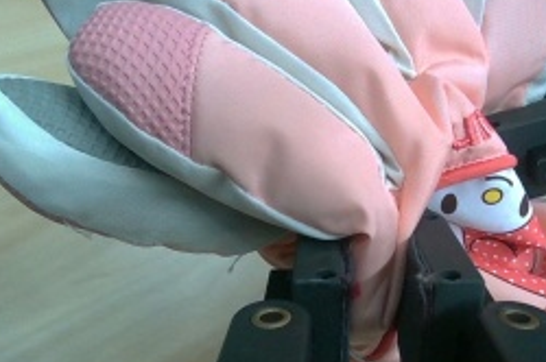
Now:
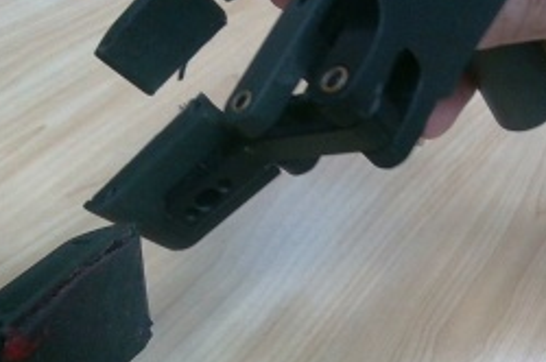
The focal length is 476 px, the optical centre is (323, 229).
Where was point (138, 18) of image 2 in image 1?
moved
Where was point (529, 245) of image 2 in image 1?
out of view
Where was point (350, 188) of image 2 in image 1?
hidden
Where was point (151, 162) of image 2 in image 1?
moved
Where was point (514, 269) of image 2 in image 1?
out of view
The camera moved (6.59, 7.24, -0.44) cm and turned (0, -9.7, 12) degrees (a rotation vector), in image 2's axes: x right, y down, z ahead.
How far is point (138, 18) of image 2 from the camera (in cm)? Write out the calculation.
In image 1: it moved, so can't triangulate
Depth ≈ 15.4 cm
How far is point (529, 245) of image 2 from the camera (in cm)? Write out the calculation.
In image 1: out of view, so can't triangulate
Depth ≈ 27.7 cm
